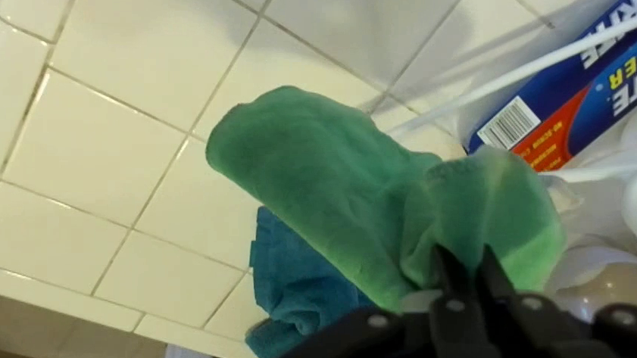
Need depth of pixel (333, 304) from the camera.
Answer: 52.8 centimeters.
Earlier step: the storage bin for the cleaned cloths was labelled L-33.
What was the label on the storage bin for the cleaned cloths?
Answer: L-33
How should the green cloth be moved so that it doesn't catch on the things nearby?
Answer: Lift it clear of the white bars, slowly
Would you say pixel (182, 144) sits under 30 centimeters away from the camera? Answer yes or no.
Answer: No.
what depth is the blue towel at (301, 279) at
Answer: 55.0 centimeters.
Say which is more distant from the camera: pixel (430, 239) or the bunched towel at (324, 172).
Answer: The bunched towel at (324, 172).
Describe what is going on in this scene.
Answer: A gripper with dark fingers is holding a green cloth over a surface of pale square tiles. A blue cloth lies crumpled beneath it, and a blue and red box with a barcode sits near the upper right, beside some white wire-like bars.
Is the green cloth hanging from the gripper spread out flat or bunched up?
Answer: Bunched up and folded over
